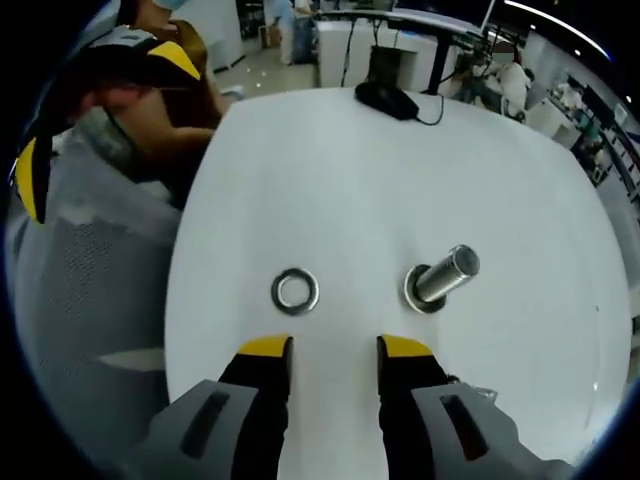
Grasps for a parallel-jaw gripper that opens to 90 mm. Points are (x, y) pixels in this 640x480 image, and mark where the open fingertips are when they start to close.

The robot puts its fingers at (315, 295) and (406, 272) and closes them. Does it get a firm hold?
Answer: No

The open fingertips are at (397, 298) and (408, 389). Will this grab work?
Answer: No

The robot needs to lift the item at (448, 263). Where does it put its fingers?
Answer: [[423, 246], [453, 316]]

